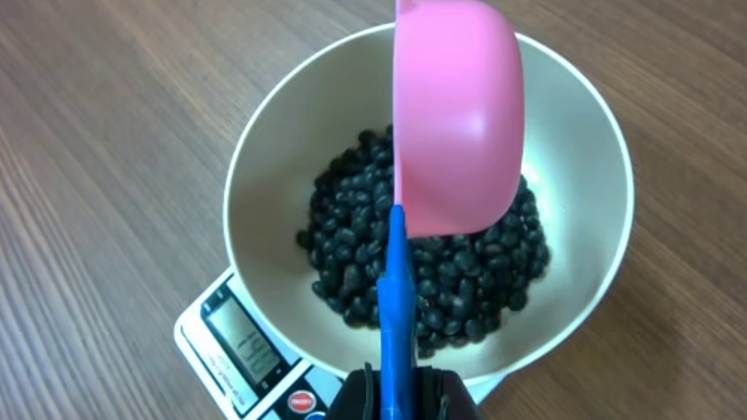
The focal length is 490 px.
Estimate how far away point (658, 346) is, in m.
0.257
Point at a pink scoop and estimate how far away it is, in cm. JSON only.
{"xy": [457, 62], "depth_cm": 12.5}
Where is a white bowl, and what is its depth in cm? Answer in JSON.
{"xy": [330, 99], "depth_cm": 24.8}
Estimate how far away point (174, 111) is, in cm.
36.5
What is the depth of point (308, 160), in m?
0.255
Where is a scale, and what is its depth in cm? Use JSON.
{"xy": [274, 392], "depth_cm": 25.8}
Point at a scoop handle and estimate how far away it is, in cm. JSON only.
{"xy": [398, 292], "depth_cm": 8.9}
